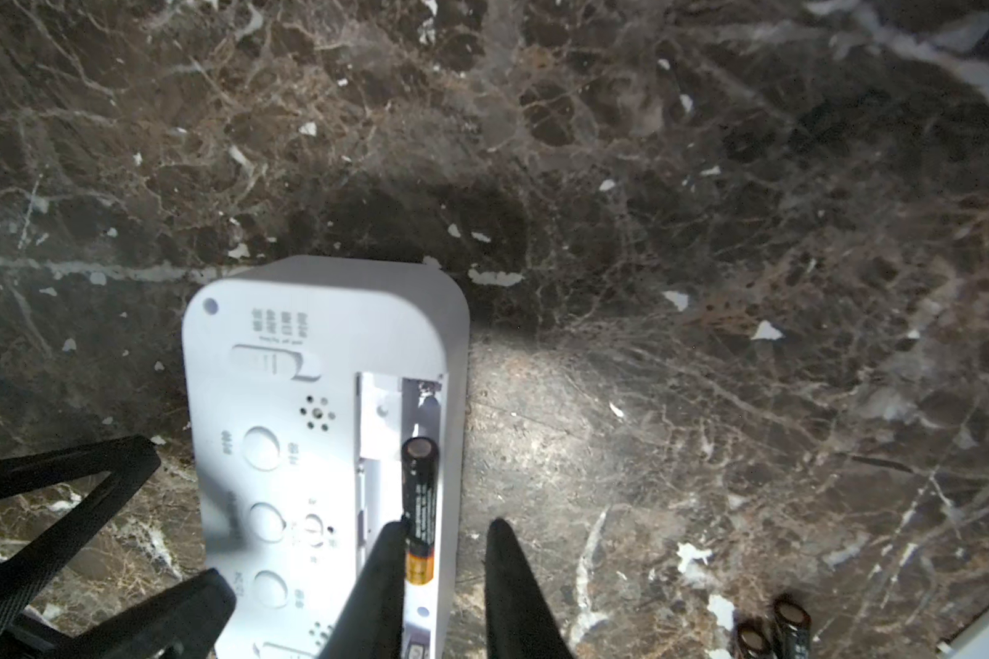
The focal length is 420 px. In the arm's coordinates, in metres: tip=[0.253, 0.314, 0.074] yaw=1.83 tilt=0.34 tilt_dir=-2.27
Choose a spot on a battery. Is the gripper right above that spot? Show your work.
Battery: pixel (419, 495)
Going straight down, the gripper lands at: (476, 415)
Gap right in the image ≈ -0.009 m
Gap up in the image ≈ -0.001 m
Image right, in the arm's axes = (cos(yaw), sin(yaw)) = (cos(1.83), sin(1.83)) = (-0.256, 0.967)
Image up, in the arm's axes = (-sin(yaw), cos(yaw)) = (-0.967, -0.256)
Move = gap right × image right + gap up × image up = -0.009 × (-0.256, 0.967) + (-0.001) × (-0.967, -0.256) = (0.003, -0.008) m
Target = tip + move = (0.253, 0.314) + (0.003, -0.008) = (0.256, 0.306) m
Distance to move = √(0.003² + (-0.008)²) = 0.009 m
Lined up (within 0.02 m)? 0.009 < 0.02, so yes
